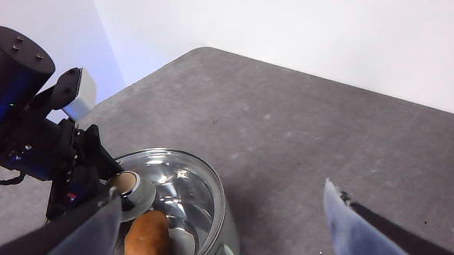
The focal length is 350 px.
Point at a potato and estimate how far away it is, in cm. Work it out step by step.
Location: (148, 238)
Edges: (124, 245), (169, 245)
Apparent size = 169 - 124 = 45 px
Actual size: about 5.8 cm
Distance from the camera = focal length * actual size / apparent size = 350 * 5.8 / 45 = 45.1 cm
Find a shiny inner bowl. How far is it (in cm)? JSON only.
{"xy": [189, 191], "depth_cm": 54.1}
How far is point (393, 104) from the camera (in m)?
0.761
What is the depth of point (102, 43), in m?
1.493
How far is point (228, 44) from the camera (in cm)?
106.6
